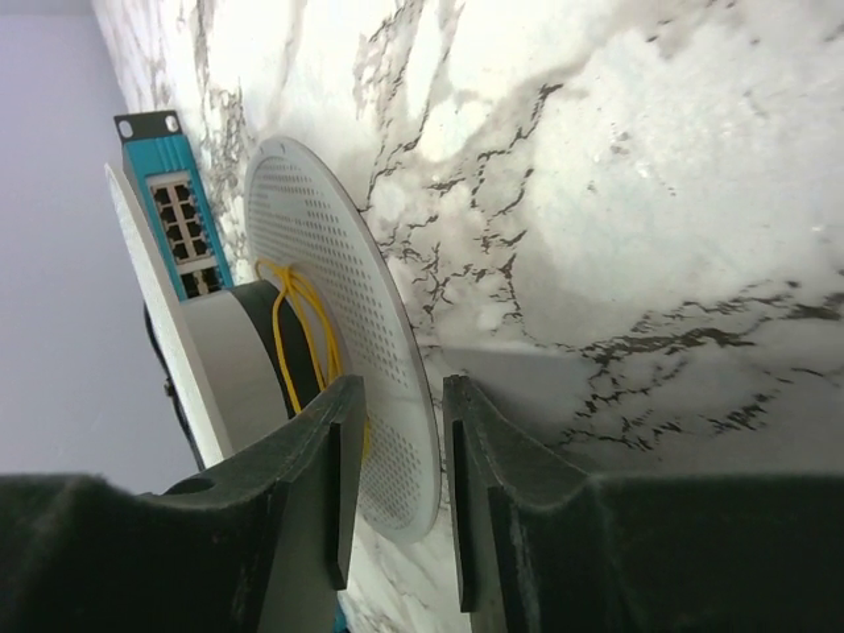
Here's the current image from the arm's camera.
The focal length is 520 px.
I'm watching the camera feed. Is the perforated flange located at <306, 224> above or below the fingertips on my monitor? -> The perforated flange located at <306, 224> appears above the fingertips in the image.
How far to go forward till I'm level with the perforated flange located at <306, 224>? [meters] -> 0.088 meters ahead.
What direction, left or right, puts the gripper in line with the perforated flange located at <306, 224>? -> Hmm, left.
